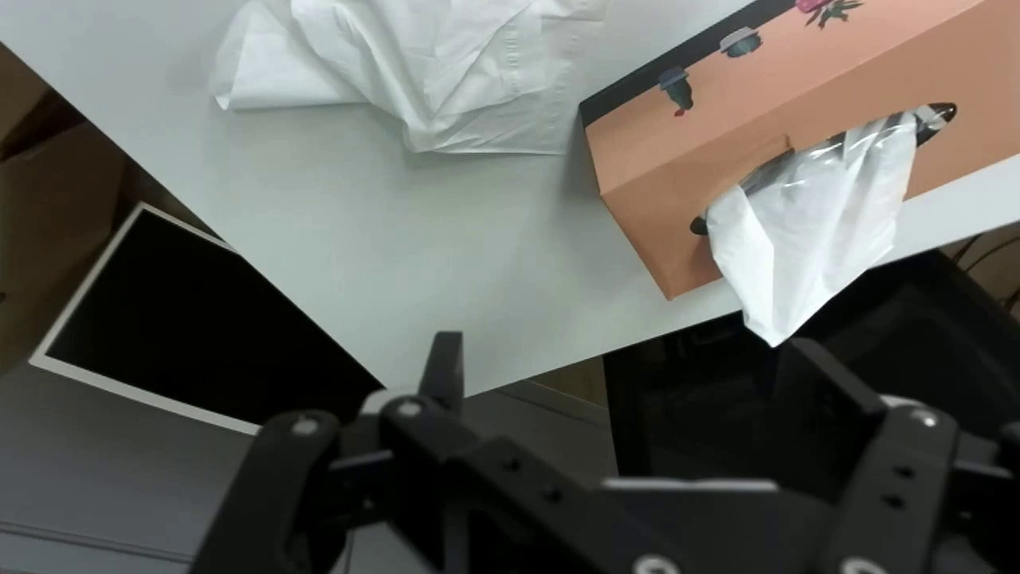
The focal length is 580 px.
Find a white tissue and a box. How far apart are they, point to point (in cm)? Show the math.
White tissue: pixel (798, 236), depth ~ 36.0 cm
Box: pixel (806, 66), depth ~ 33.7 cm
Offset in the image plane ~ 9.6 cm
Depth offset = 36.0 - 33.7 = 2.3 cm
Distance = sqrt(offset in the image plane**2 + depth offset**2) = sqrt(9.6**2 + 2.3**2) = 9.9 cm
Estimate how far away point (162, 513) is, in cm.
112.6
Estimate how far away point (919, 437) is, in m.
0.11
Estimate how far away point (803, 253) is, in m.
0.36
